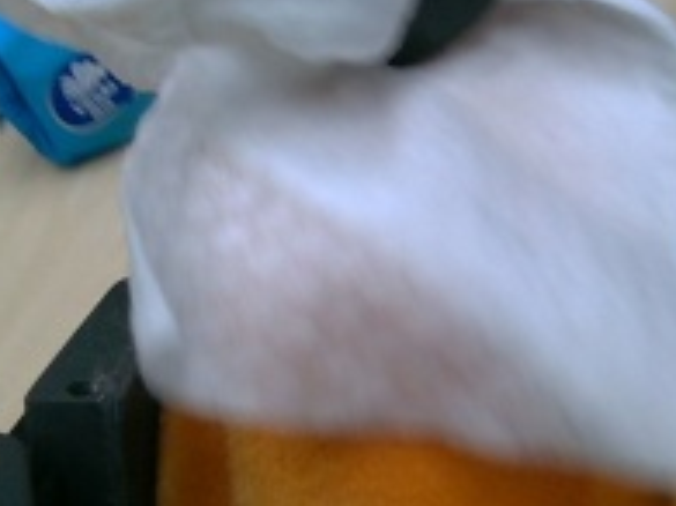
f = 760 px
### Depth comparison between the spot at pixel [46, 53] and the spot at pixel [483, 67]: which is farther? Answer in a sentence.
Between the spot at pixel [46, 53] and the spot at pixel [483, 67], the greater distance from the camera belongs to the spot at pixel [46, 53].

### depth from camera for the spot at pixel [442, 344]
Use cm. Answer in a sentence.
Seen from the camera, the spot at pixel [442, 344] lies at a depth of 7.7 cm.

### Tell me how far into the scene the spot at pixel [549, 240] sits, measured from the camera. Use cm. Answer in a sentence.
The distance from the camera to the spot at pixel [549, 240] comes out to 6.9 cm.

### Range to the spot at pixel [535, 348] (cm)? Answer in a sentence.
The spot at pixel [535, 348] has a depth from the camera of 6.5 cm.

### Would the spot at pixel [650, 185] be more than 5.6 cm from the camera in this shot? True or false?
True.

